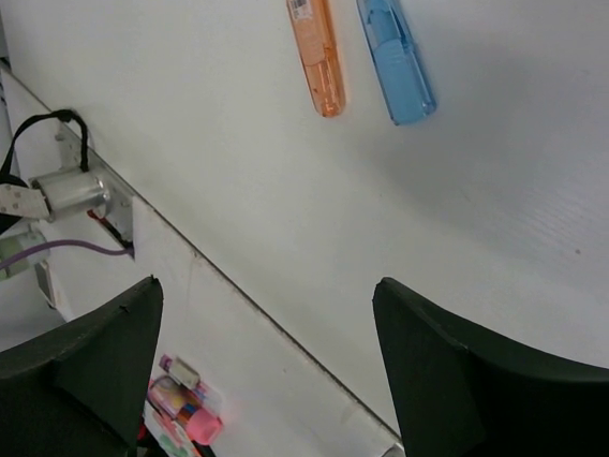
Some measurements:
Input: Is the blue highlighter seen at <402, 77>'s pixel x-coordinate greater than half the image width?
Output: yes
Input: If the orange highlighter seen at <307, 0> were shoved straight toward the blue highlighter seen at <402, 77>, which way would it slide in the camera's view, left or right?
Output: right
Input: A horizontal line sweeps up the photo from the bottom edge. Which of the orange highlighter seen at <307, 0> or the blue highlighter seen at <402, 77> does it touch first?
Output: the blue highlighter
